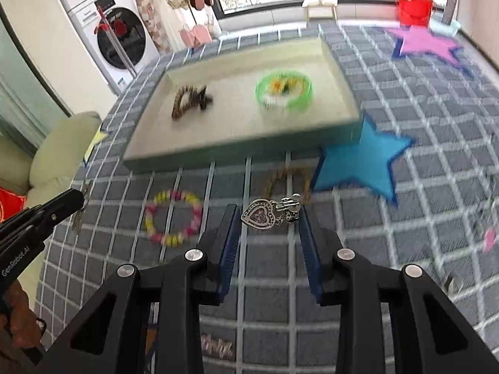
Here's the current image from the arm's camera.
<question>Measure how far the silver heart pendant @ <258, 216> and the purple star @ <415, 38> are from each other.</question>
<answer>457 mm.</answer>
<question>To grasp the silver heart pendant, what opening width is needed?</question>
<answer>18 mm.</answer>
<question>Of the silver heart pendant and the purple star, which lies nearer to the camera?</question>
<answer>The silver heart pendant.</answer>
